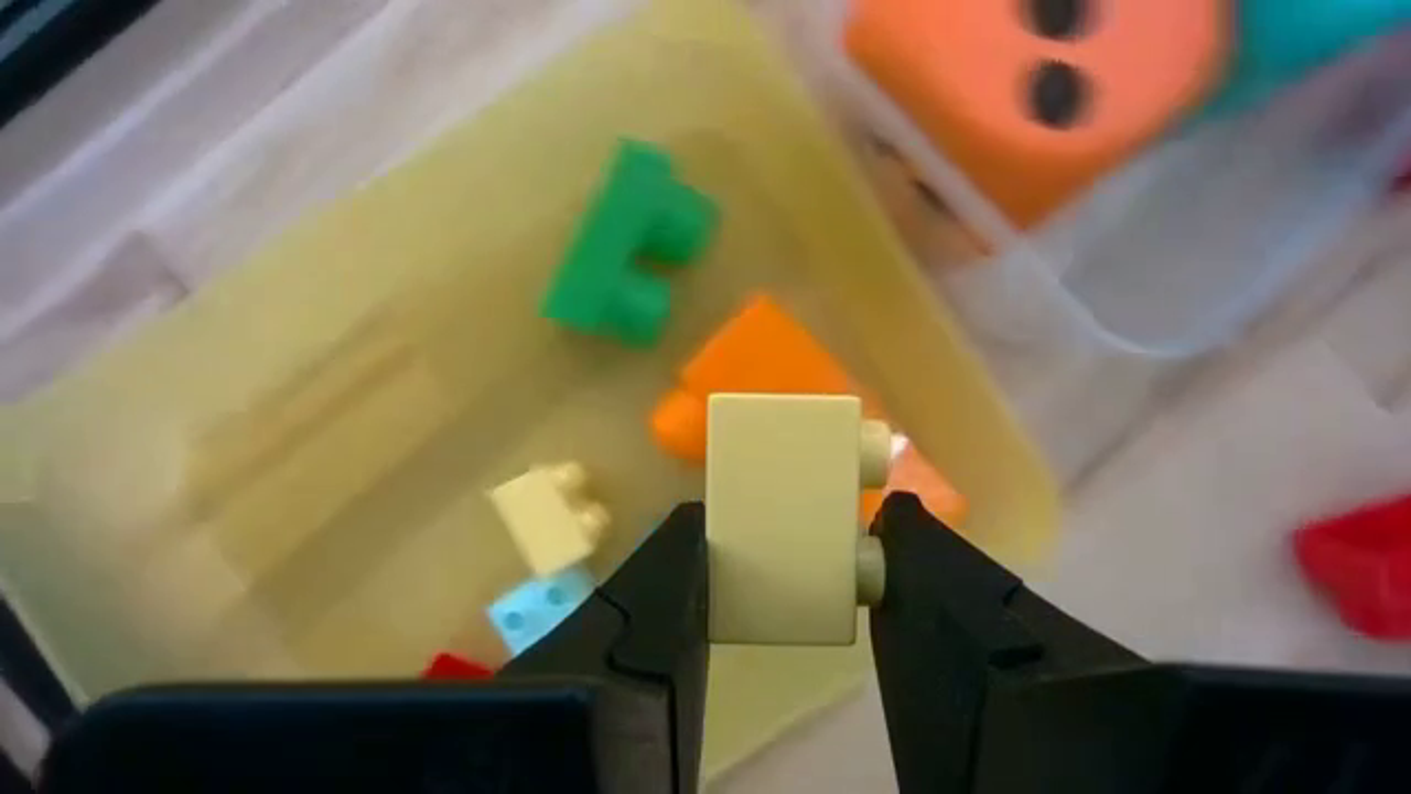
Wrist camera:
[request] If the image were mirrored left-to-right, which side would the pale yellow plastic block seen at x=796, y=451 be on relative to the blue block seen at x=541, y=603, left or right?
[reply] left
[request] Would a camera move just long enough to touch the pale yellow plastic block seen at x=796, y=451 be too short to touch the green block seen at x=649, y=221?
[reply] yes
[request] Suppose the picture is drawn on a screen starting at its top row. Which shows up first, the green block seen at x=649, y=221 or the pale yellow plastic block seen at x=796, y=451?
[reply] the green block
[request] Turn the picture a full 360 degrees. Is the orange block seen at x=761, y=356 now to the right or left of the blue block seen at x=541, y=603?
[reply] right
